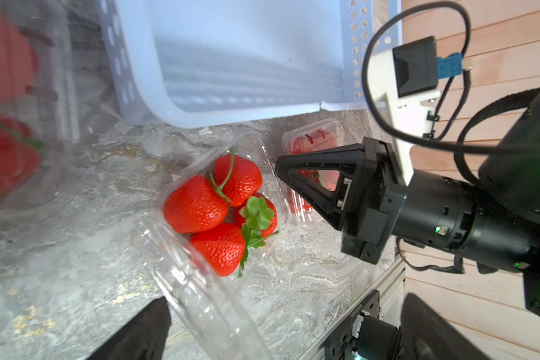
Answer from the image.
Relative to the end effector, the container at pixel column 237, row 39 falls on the left.
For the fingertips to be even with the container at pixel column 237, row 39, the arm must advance 183 millimeters.
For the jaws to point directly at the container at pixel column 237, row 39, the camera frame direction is up.
